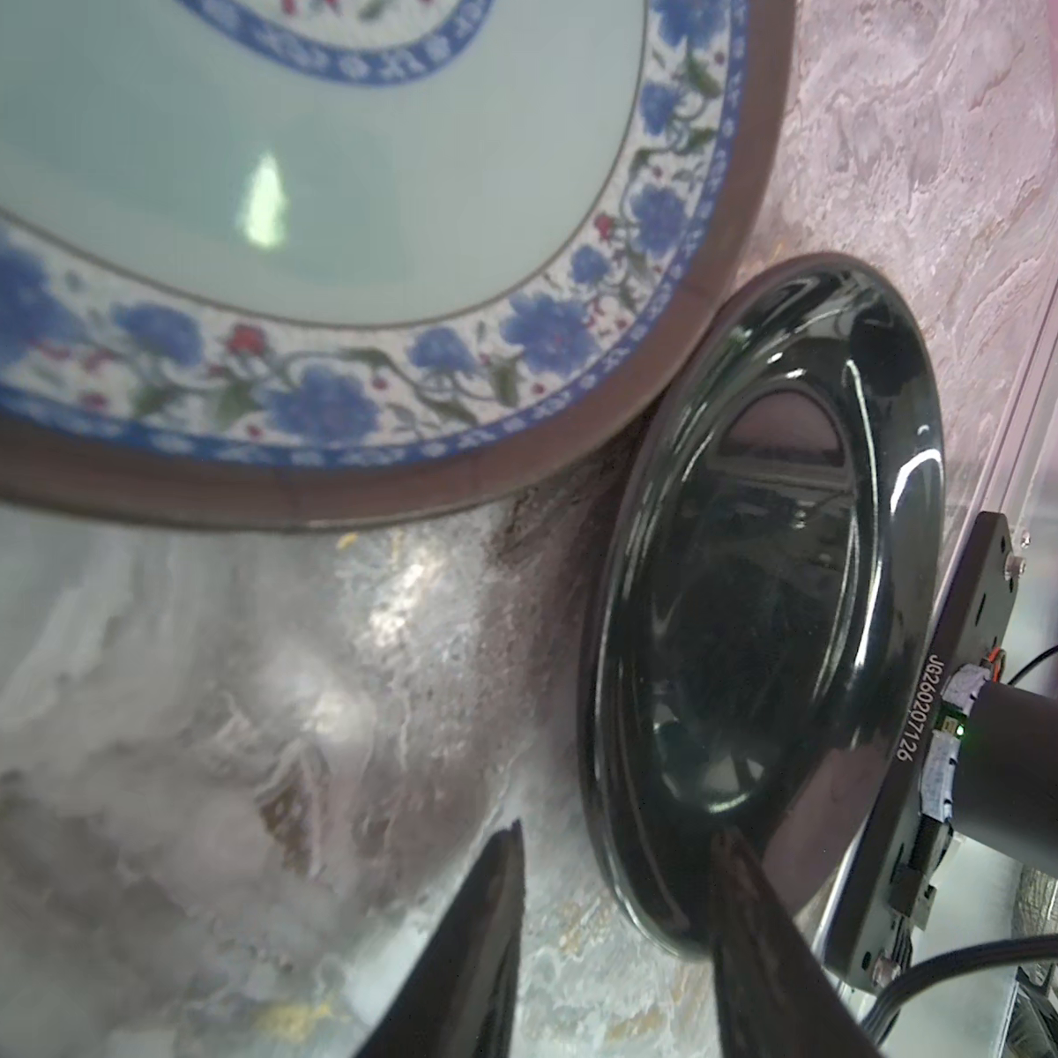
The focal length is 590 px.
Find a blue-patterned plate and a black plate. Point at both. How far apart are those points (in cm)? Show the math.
Blue-patterned plate: pixel (239, 244), depth: about 6.6 cm
Black plate: pixel (768, 589), depth: about 14.1 cm
Difference in the image plane: about 9.0 cm
Depth difference = 14.1 - 6.6 = 7.5 cm
Straight-line distance = sqrt(difference in the image plane^2 + depth difference^2) = sqrt(9.0^2 + 7.5^2) = 11.7 cm
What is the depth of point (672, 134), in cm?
10.1
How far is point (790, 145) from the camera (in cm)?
13.9
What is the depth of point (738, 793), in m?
0.143
